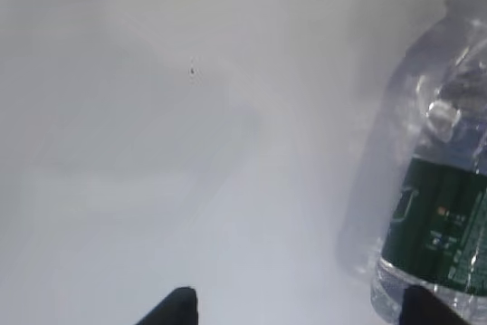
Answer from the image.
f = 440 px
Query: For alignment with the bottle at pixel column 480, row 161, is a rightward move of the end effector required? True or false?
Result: True
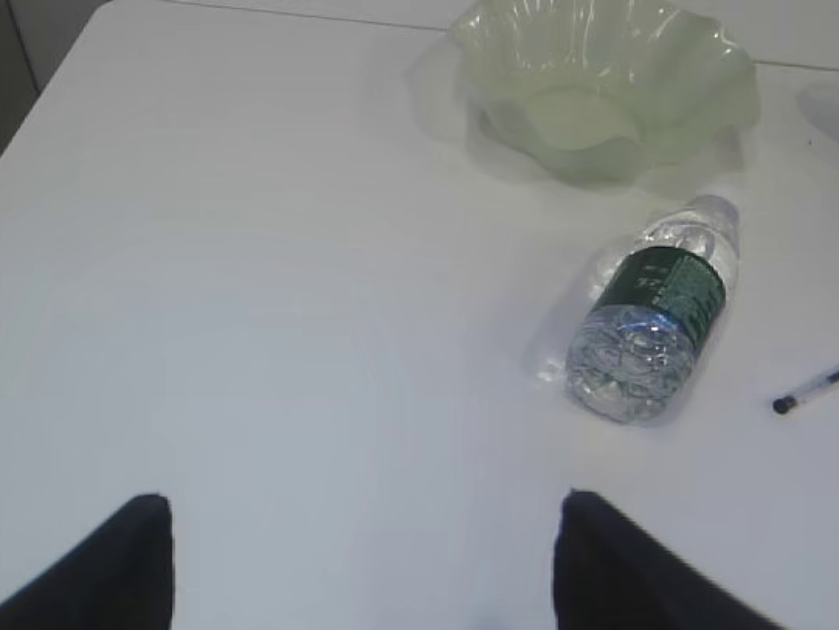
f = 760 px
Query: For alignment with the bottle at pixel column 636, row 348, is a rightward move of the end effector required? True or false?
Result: True
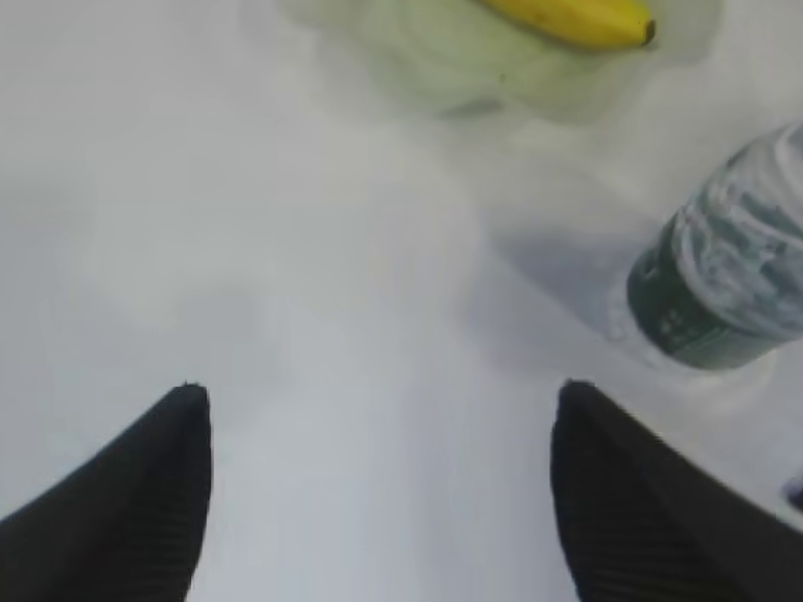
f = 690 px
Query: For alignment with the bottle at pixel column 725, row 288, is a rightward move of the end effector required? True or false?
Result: True
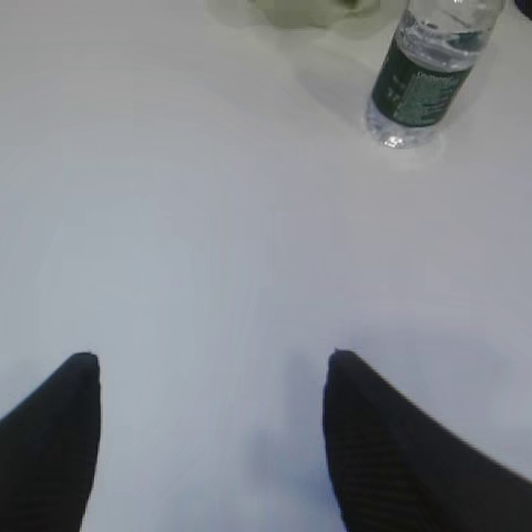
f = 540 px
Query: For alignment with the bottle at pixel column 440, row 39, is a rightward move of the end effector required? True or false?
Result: True
